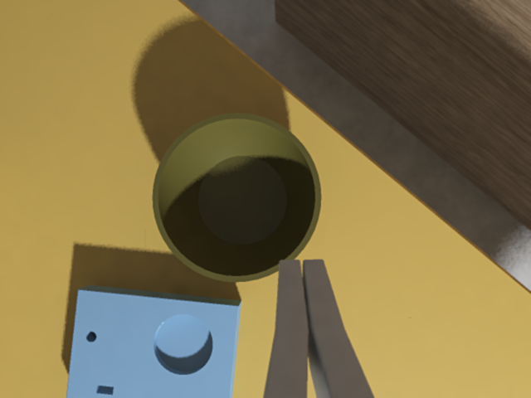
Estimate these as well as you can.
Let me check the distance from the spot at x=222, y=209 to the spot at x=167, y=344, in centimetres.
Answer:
Around 9.0 centimeters.
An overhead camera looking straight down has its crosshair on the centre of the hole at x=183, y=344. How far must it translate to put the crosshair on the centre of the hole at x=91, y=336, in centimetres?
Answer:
Around 5.6 centimeters.
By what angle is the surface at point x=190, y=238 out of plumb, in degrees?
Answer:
Around 26°.
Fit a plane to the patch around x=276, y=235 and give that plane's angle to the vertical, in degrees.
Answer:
Around 39°.
